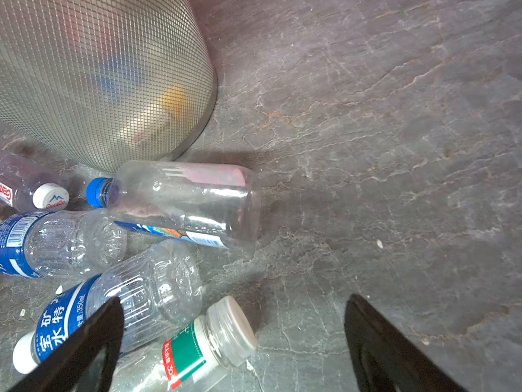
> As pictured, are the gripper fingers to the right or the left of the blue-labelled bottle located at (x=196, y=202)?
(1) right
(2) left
1
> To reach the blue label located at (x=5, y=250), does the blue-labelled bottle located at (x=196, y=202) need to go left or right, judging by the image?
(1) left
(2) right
1
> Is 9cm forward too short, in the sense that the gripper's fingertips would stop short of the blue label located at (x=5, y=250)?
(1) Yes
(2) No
1
